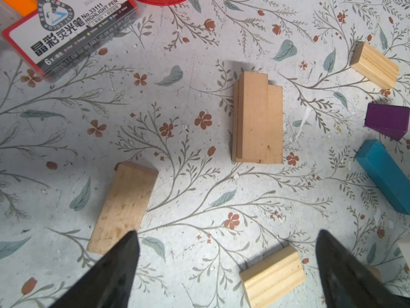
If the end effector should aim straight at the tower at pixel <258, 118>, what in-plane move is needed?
right 0.031 meters, then up 0.006 meters

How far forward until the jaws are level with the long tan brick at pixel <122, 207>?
approximately 0.052 meters

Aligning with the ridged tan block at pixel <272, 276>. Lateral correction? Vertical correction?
right 0.044 meters, then down 0.119 meters

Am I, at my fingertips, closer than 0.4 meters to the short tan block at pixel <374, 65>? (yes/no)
yes

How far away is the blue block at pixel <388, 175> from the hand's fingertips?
approximately 0.241 meters

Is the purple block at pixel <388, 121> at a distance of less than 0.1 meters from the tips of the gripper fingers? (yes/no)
no

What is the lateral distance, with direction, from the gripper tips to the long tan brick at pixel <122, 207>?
left 0.076 meters

